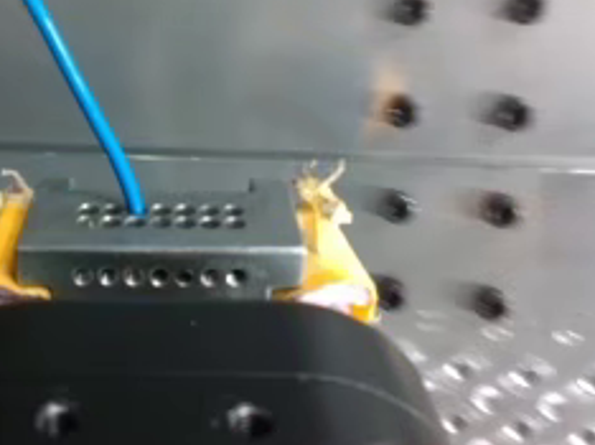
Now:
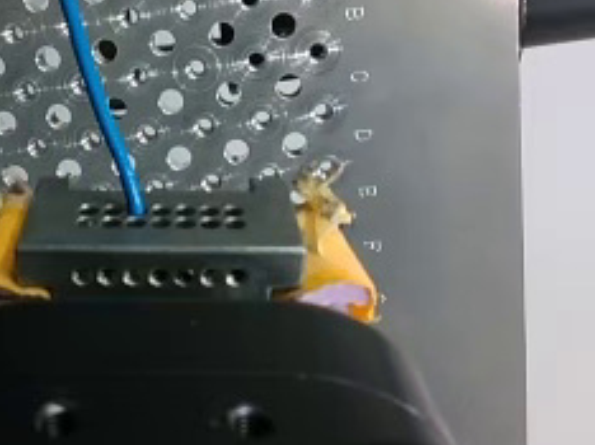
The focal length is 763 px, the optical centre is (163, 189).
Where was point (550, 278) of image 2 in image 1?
out of view
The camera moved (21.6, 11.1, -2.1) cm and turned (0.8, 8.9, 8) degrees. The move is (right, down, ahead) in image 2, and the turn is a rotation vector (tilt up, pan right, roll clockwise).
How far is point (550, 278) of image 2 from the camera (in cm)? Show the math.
Match in image 1: out of view, so can't triangulate
Depth ≈ 32.1 cm
